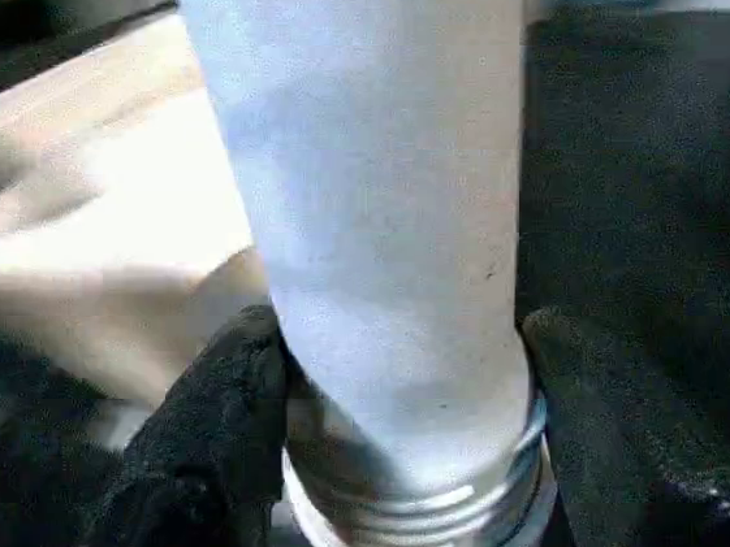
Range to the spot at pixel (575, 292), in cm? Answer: 19.3
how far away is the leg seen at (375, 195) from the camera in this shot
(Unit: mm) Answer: 62
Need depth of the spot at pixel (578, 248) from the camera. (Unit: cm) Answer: 21.2
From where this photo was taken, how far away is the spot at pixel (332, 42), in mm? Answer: 53
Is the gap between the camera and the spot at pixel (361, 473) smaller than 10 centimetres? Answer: yes
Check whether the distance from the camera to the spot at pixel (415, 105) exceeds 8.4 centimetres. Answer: no
